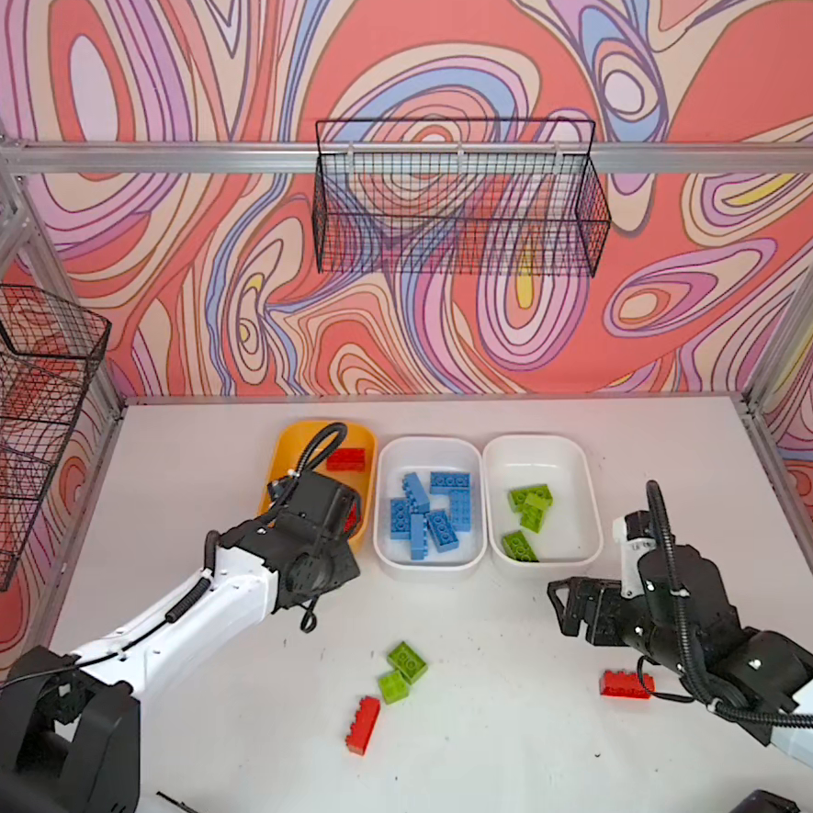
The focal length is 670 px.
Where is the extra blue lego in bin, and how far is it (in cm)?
(462, 502), 107.8 cm
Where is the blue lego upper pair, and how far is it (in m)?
(416, 492), 1.078 m
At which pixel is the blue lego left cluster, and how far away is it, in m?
(400, 512), 1.050 m
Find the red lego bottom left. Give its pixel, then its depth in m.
(363, 722), 0.838 m
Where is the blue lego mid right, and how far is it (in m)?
(439, 482), 1.088 m
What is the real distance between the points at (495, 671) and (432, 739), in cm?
12.6
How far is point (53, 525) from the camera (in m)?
1.076
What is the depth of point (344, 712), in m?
0.868
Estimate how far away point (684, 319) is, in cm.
117.0
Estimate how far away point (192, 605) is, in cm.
53.0
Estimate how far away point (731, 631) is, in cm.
60.9
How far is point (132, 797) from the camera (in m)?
0.470
